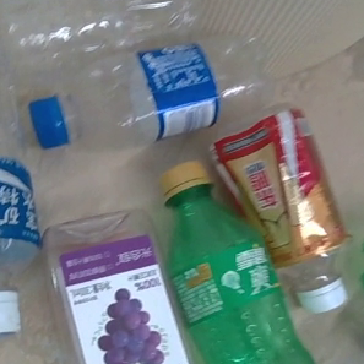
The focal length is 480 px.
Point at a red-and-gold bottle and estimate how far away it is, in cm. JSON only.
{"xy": [281, 192], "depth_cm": 28.6}
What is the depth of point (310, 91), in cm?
39.1
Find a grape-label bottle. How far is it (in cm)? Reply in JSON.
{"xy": [125, 358], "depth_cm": 25.0}
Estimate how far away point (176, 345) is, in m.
0.26
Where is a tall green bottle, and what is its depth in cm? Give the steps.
Pixel: (241, 322)
Edge pixels: (184, 317), (276, 278)
Size in pixels = √((276 - 184)² + (317 - 278)²) = 100 px
Physical size ≈ 5.5 cm
Distance from the camera = focal length · physical size / size in pixels = 480 · 5.5 / 100 = 26.4 cm
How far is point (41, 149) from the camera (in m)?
0.32
